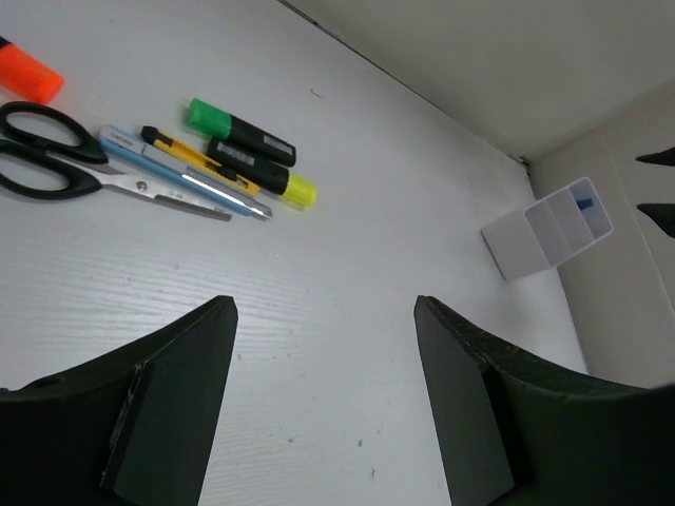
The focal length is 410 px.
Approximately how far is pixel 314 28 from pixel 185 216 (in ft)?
1.122

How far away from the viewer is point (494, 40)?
59.3cm

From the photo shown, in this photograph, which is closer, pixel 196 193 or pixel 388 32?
pixel 196 193

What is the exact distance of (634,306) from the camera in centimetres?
74.7

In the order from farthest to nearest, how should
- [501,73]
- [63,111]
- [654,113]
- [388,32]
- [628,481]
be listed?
[654,113] > [501,73] > [388,32] > [63,111] > [628,481]

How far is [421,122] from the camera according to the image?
62.8 cm

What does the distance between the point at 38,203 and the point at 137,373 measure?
229 millimetres

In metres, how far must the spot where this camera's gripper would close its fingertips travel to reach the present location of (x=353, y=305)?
0.251

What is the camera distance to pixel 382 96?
0.577 meters

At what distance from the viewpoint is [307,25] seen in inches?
20.08

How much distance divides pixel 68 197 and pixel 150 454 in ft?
0.762

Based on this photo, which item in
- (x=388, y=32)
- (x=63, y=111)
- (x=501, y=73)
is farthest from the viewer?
(x=501, y=73)

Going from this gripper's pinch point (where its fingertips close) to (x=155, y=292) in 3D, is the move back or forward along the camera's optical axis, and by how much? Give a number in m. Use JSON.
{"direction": "forward", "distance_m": 0.127}

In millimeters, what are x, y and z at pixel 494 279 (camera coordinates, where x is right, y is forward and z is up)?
(228, 611, -31)

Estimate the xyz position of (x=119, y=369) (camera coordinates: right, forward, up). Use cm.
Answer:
(-4.4, 8.2, -2.2)

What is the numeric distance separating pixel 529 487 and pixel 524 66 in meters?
0.722

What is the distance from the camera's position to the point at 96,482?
0.068 metres

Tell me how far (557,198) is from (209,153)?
0.534 metres

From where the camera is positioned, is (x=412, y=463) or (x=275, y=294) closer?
(x=275, y=294)

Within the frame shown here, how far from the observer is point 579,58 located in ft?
2.096

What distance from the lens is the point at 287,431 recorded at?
306 millimetres

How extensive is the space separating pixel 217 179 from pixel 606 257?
2.532ft

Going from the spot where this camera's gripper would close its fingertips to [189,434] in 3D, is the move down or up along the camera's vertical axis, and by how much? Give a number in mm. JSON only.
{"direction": "down", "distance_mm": 28}

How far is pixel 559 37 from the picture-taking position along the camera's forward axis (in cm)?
59.7

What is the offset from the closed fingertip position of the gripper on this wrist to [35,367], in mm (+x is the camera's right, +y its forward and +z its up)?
(-159, 71, -42)

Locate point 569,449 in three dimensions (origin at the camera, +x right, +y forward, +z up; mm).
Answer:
(31, 55, -26)

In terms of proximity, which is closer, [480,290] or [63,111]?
[63,111]
